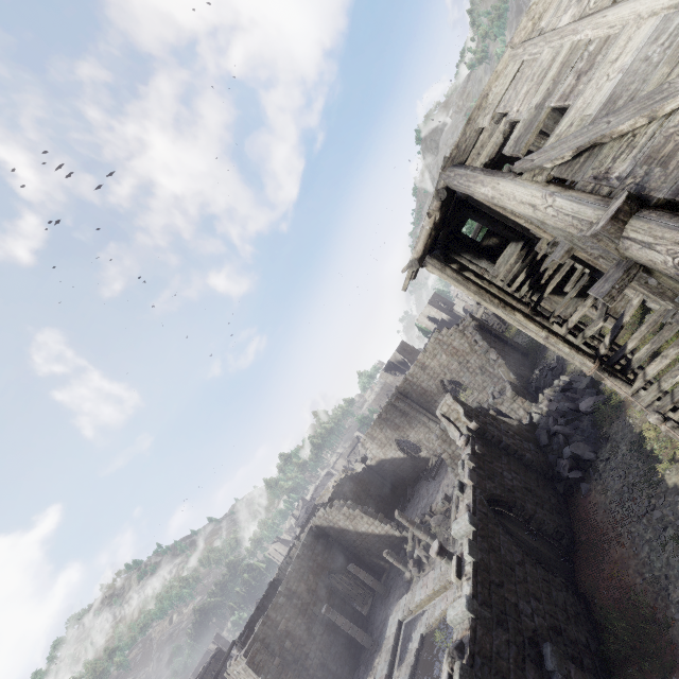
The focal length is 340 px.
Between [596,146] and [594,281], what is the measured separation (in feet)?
30.1

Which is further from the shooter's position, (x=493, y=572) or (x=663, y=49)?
(x=493, y=572)

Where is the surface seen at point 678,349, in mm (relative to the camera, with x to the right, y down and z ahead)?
(7792, 232, 7805)

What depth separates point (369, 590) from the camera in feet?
88.8

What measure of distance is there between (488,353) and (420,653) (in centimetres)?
1851

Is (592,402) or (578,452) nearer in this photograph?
(578,452)

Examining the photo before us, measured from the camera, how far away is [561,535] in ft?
38.6

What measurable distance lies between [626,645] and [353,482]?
1121 inches

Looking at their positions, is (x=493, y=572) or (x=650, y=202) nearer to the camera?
(x=650, y=202)

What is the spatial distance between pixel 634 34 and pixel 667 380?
7.09 m

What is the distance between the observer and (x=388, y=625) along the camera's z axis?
20922 millimetres

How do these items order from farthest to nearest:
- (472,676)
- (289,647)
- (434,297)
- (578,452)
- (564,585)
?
(434,297), (289,647), (578,452), (564,585), (472,676)

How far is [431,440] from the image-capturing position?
3338 centimetres

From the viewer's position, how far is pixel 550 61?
6016 mm

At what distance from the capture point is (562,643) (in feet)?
27.5

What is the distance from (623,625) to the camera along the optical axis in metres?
8.15

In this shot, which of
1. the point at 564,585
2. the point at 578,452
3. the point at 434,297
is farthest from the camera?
the point at 434,297

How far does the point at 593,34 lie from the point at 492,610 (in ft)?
38.2

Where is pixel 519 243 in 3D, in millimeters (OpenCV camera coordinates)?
(6514, -3478, 12297)

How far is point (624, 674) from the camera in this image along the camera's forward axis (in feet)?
25.7

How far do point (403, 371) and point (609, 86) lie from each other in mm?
64253

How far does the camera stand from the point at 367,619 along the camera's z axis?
2531cm

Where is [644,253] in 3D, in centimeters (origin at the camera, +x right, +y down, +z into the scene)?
(310, -88, 345)
